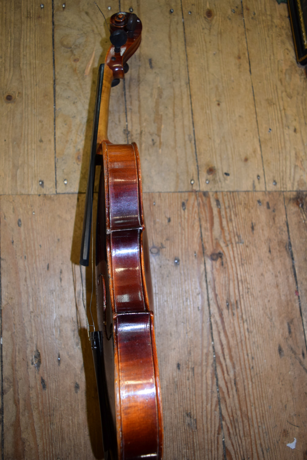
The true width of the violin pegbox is 44 millimetres.
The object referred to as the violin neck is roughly 120 millimetres long.
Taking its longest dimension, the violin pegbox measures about 112 millimetres.
